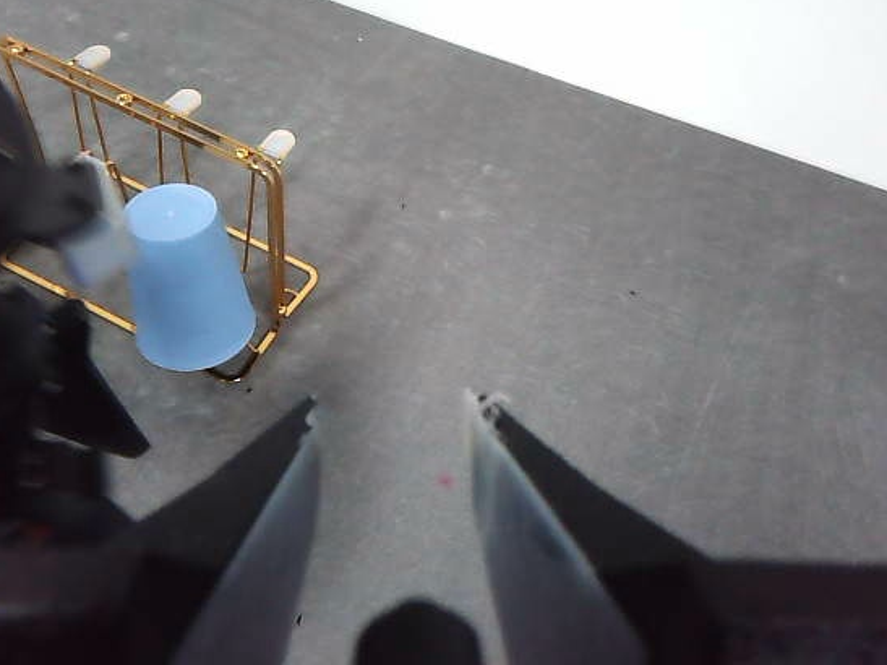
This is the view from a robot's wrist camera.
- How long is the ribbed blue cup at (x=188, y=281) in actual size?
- 0.125 metres
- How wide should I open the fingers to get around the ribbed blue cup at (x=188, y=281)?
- 0.070 metres
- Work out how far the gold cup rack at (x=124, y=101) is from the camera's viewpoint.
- 0.466 metres
